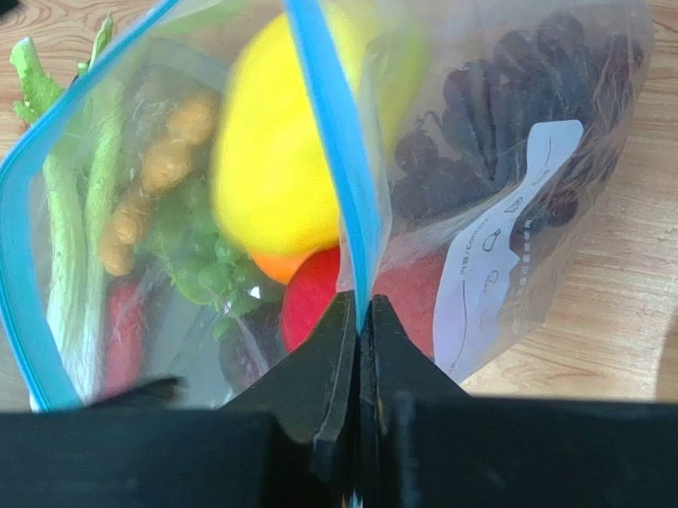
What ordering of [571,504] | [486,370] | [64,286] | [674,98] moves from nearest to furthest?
[571,504] → [674,98] → [486,370] → [64,286]

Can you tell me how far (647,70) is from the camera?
292 millimetres

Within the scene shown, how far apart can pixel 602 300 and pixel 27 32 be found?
48.1 cm

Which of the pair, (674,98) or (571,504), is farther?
(674,98)

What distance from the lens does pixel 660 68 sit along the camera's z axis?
29.1 cm

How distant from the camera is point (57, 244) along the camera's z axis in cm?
37.9

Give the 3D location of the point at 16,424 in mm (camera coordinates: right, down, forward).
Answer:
(-19, 10, 35)

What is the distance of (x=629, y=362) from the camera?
0.318 metres

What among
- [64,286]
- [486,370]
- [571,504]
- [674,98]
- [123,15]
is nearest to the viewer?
[571,504]

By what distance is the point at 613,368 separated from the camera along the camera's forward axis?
0.322 metres

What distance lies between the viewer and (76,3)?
44.6 centimetres

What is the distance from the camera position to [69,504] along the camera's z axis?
1.26 inches

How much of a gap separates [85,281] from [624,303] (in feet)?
1.109

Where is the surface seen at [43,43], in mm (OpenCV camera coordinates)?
(-240, -171, 466)

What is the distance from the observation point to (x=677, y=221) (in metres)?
0.298

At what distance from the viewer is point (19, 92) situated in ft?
1.592

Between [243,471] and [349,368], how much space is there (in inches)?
2.54

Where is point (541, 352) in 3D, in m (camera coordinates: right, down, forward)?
(0.121, 0.058, 0.338)

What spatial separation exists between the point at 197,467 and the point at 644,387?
34.2cm

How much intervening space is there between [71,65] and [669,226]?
441 millimetres

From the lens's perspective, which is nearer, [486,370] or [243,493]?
[243,493]

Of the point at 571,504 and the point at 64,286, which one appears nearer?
the point at 571,504
